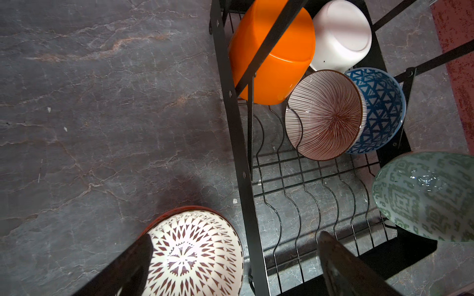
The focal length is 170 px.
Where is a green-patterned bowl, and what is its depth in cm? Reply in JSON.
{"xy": [423, 185], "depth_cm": 24.0}
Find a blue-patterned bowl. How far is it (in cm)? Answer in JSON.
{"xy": [379, 86], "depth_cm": 22.6}
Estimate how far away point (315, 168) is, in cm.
28.8
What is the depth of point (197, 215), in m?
0.178
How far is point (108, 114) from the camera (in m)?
0.219
